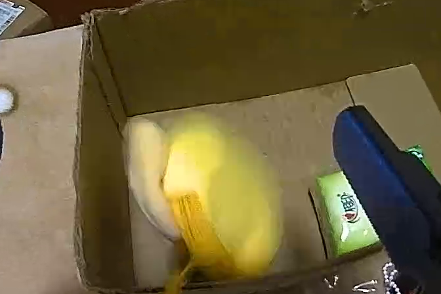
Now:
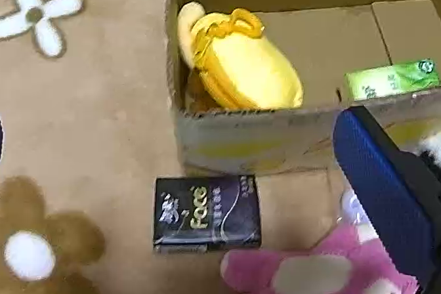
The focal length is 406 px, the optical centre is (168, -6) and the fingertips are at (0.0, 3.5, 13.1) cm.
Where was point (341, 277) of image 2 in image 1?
out of view
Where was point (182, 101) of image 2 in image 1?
[101, 265]
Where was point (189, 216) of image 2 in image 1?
out of view
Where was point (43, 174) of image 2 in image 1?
out of view
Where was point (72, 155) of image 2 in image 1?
[9, 277]
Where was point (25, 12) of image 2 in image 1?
out of view
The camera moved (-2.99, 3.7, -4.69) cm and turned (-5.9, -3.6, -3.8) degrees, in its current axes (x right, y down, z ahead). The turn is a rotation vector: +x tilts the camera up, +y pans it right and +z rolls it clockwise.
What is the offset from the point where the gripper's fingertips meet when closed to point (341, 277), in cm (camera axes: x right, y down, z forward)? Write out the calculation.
Match in image 1: out of view, so can't triangulate
Estimated depth ~ 15.9 cm
Right of the camera ~ 9.0 cm
Down from the camera ~ 14.7 cm
From the fingertips = (right, down, depth) - fingertips = (9.0, 14.7, 15.9) - (0.0, 3.5, 13.1) = (9.0, 11.2, 2.8) cm
If I closed now, would that point be between the fingertips? no
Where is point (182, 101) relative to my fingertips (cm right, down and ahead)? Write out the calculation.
Match in image 1: (101, 265)
Lens distortion: too large to triangulate
Estimated depth ~ 18.2 cm
Right of the camera = (x - centre x) * depth / focal length = (182 - 168) * 18.2 / 406 = 0.6 cm
Down from the camera = (y - centre y) * depth / focal length = (101 - (-6)) * 18.2 / 406 = 4.8 cm
From the fingertips = (right, down, depth) - fingertips = (0.6, 4.8, 18.2) - (0.0, 3.5, 13.1) = (0.6, 1.3, 5.1) cm
If I closed now, would that point be between the fingertips? no
